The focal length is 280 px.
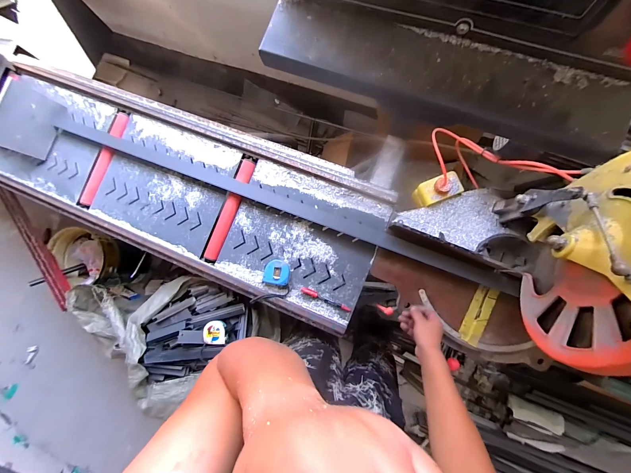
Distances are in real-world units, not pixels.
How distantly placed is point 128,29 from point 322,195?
53.01 inches

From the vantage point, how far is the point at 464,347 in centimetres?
68.8

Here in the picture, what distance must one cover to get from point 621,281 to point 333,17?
45.3 centimetres

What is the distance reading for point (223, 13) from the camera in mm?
1016

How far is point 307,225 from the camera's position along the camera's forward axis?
773 mm

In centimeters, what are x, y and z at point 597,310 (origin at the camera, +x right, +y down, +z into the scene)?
(37.6, 9.9, 37.4)

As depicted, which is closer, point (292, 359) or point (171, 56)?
point (292, 359)

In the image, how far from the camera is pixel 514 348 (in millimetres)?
683

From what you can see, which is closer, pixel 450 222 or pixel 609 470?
pixel 450 222

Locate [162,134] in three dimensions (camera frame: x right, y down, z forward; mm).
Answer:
(-464, -309, 853)

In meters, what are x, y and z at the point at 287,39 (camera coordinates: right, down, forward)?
(-0.030, -0.209, 0.297)

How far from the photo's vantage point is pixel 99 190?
2.848 feet

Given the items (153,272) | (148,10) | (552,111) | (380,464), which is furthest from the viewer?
(153,272)

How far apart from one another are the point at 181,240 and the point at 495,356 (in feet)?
2.909

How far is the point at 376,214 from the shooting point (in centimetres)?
75.2

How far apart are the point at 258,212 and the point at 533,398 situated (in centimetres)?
143.3

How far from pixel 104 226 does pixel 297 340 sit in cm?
66.8

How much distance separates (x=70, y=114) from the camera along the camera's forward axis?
0.904 m

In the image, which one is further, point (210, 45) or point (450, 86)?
point (210, 45)

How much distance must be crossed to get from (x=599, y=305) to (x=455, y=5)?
1.349 ft

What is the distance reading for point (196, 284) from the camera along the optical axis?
893mm

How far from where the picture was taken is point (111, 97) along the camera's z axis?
0.884m

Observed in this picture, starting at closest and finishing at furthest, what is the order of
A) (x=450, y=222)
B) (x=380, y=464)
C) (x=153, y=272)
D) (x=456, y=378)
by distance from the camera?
(x=380, y=464), (x=450, y=222), (x=456, y=378), (x=153, y=272)
